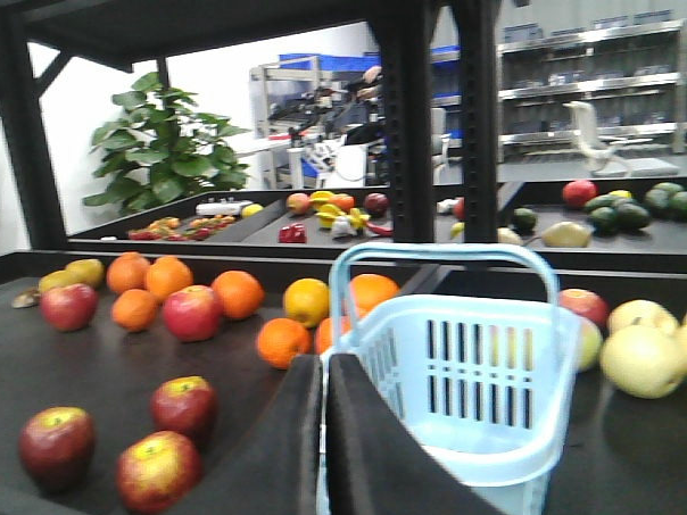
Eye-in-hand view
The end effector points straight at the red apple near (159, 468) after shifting 13.8 centimetres to the left and 28.0 centimetres down.
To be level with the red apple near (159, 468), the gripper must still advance 29.5 centimetres.
